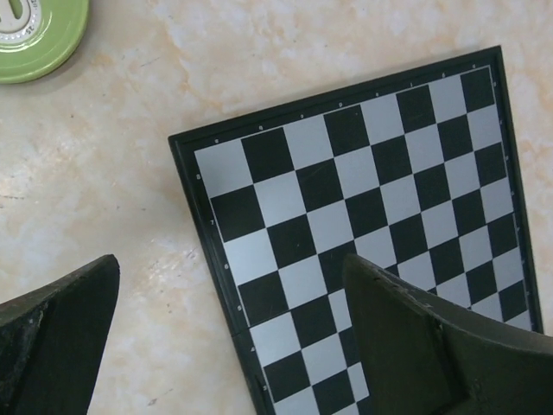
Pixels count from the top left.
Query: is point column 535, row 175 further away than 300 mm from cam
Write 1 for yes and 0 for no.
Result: 1
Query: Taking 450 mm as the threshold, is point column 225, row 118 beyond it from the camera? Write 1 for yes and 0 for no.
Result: 0
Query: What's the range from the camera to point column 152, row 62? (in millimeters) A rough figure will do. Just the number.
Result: 269
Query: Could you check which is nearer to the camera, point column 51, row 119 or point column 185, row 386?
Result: point column 51, row 119
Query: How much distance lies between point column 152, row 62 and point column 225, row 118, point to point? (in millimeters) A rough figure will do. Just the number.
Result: 68
